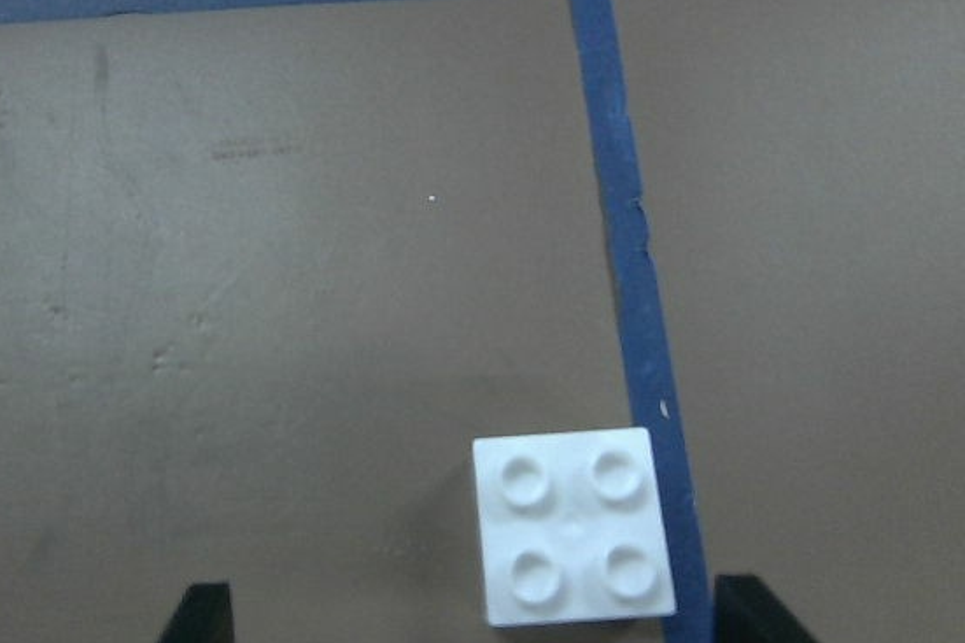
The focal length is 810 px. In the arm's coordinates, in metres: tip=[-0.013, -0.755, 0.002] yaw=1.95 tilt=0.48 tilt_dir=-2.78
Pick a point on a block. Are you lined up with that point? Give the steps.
Block: at (570, 508)
Where the gripper would land: (468, 601)
Offset right in the image ≈ 0.017 m
Offset up in the image ≈ 0.014 m
Image right, in the arm's axes = (cos(yaw), sin(yaw)) = (cos(1.95), sin(1.95)) = (-0.370, 0.929)
Image up, in the arm's axes = (-sin(yaw), cos(yaw)) = (-0.929, -0.370)
Move = offset right × image right + offset up × image up = 0.017 × (-0.370, 0.929) + 0.014 × (-0.929, -0.370) = (-0.019, 0.011) m
Target = tip + move = (-0.013, -0.755) + (-0.019, 0.011) = (-0.032, -0.744) m
Distance to move = √((-0.019)² + 0.011²) = 0.022 m
Lined up (within 0.02 m)? 0.022 ≥ 0.02, so no
